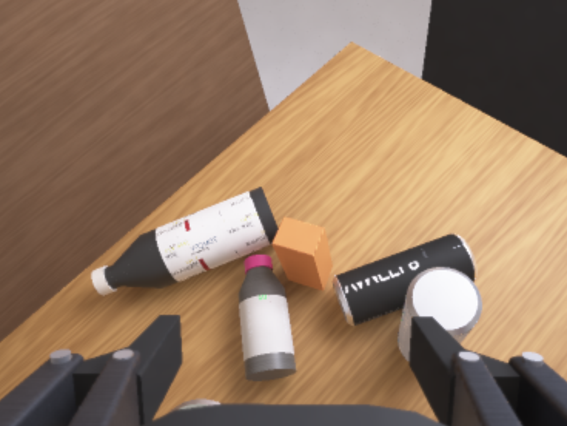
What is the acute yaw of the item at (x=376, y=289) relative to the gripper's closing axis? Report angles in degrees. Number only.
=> 18
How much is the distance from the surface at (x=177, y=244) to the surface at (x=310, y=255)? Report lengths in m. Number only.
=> 0.150
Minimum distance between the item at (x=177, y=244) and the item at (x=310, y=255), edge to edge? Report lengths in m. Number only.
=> 0.017
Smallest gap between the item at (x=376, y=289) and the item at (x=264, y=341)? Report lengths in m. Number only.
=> 0.050
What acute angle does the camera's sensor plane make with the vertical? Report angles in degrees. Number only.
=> 59
